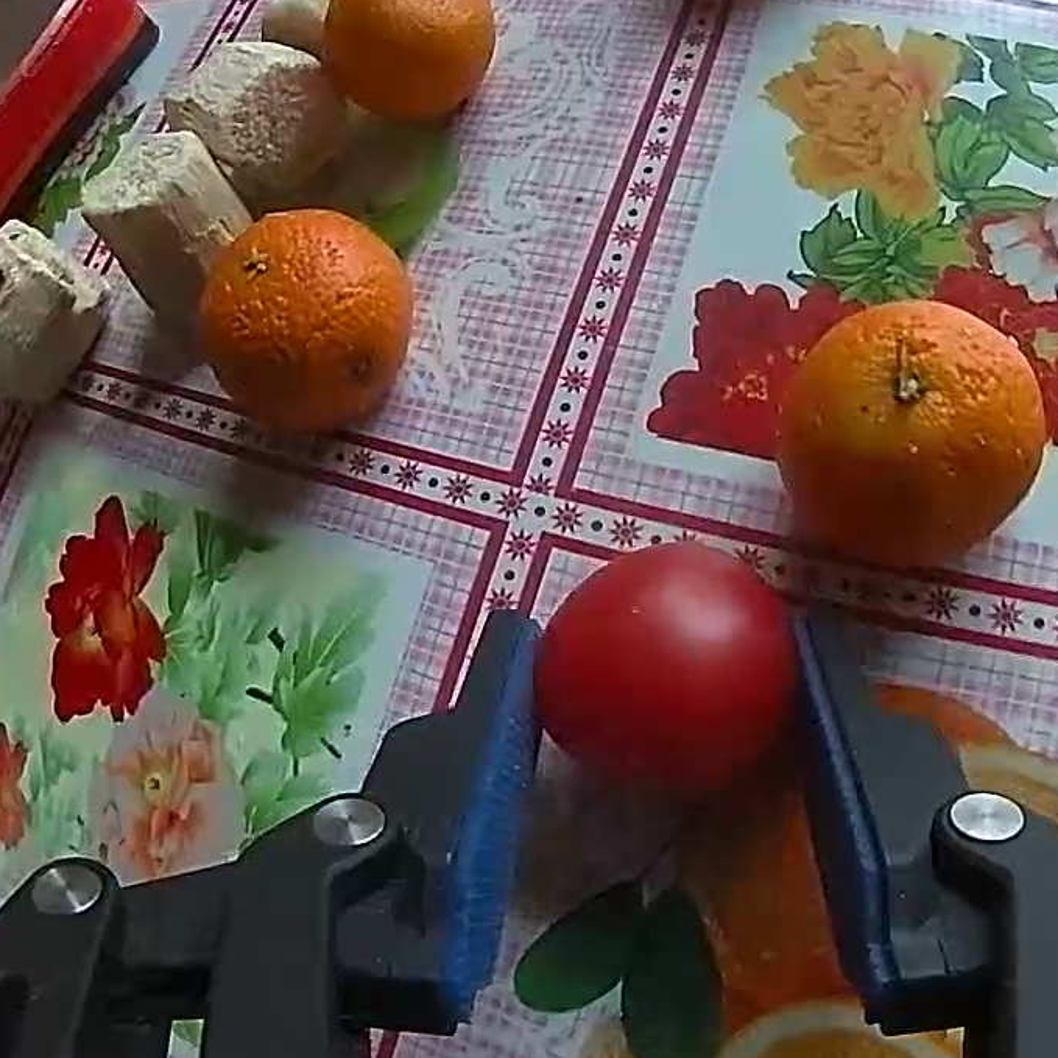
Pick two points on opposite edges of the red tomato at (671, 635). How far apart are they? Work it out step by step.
Real span ≈ 3.0 cm
Opposite edges: (652, 793), (683, 544)
Span in pixels = √((683 − 652)² + (793 − 544)²) = 251 px
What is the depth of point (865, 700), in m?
0.094
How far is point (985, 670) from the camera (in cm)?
12.4
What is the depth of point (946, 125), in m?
0.161
